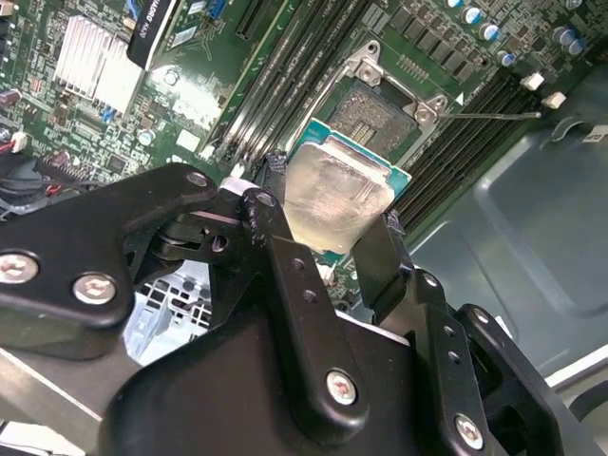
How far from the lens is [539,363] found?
0.169 metres

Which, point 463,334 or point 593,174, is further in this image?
point 593,174

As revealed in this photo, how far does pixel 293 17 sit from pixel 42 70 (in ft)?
0.523

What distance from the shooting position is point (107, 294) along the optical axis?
6.1 centimetres

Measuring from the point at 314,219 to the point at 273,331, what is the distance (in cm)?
8.2

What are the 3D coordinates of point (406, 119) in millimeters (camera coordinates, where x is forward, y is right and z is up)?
(243, 67, 69)

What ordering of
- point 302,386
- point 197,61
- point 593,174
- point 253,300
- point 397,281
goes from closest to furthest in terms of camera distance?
point 302,386
point 253,300
point 397,281
point 593,174
point 197,61

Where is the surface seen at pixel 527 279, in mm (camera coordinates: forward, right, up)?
(201, 121, -29)

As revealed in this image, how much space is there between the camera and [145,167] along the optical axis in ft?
0.884

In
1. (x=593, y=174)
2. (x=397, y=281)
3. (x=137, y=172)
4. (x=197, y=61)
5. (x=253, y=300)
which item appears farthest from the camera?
(x=137, y=172)

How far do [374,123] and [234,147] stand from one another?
0.309ft

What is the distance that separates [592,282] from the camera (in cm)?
17.2

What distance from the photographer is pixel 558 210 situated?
0.208 metres

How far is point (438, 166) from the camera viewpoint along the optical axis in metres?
0.261

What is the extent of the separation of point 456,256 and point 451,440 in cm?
20.9

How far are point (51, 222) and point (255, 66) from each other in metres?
0.169

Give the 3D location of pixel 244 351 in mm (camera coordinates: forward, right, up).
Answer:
(67, -10, -22)

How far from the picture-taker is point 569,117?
226 mm

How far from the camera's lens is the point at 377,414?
0.226 ft

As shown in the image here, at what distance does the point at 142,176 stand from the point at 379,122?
0.605 feet

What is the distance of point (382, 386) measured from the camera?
0.076 m

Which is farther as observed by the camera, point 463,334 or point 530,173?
point 530,173
